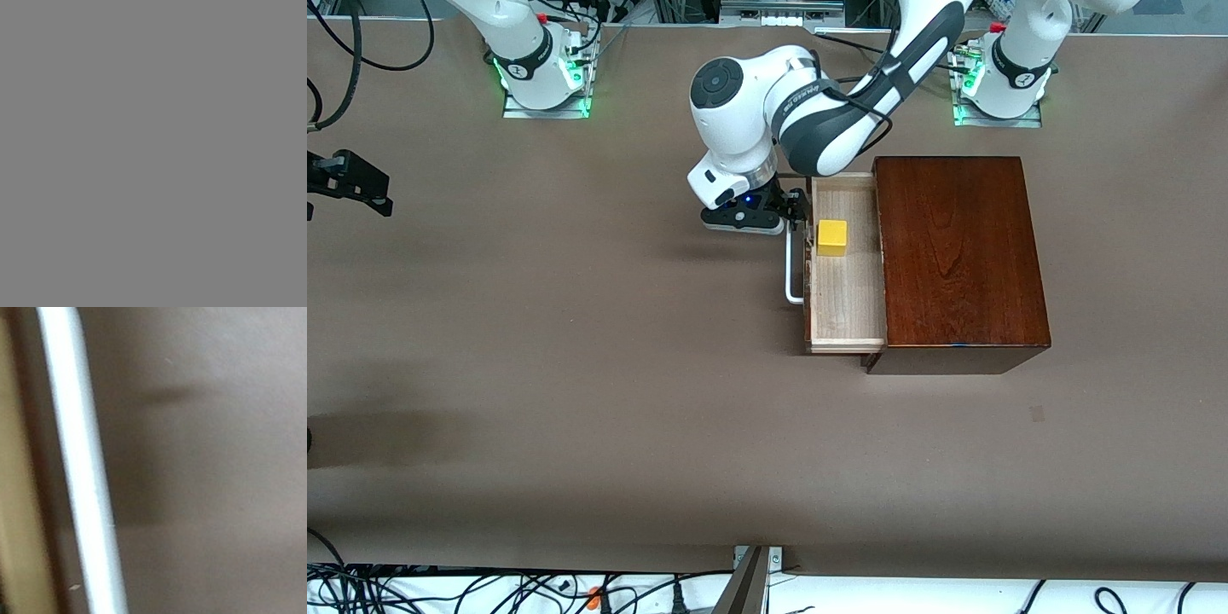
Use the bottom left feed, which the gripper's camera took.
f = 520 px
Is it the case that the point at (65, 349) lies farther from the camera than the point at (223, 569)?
no
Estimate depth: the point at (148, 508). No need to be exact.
33 centimetres
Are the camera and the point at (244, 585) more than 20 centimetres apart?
yes
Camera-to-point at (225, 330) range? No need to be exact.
30 centimetres
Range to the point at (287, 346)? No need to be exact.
29 centimetres
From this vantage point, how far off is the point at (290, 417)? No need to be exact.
30 centimetres
